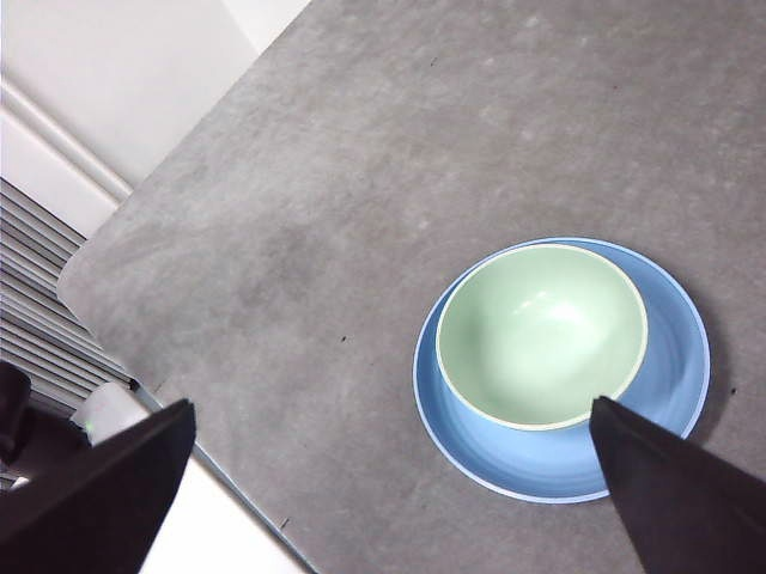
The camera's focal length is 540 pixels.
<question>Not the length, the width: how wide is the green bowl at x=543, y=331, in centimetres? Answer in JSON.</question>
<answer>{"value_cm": 13.5}</answer>
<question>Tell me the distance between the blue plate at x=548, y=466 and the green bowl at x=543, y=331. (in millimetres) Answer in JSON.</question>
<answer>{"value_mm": 102}</answer>
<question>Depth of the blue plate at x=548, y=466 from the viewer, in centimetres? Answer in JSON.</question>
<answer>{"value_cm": 35.7}</answer>
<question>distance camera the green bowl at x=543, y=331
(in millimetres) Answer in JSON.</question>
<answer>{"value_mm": 413}</answer>
